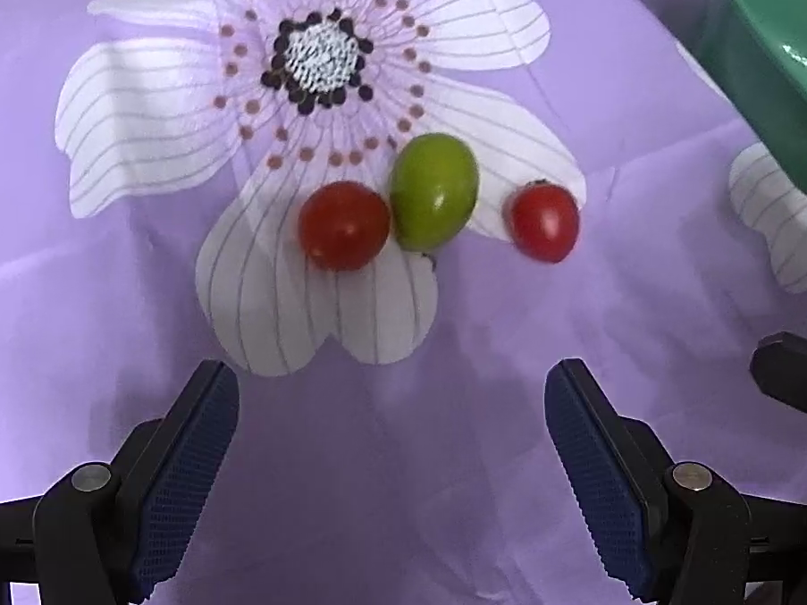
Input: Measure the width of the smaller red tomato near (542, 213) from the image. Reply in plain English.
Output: 1 inch wide.
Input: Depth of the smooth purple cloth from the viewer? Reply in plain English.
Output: Its depth is about 8 inches.
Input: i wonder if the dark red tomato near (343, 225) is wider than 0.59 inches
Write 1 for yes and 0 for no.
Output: 1
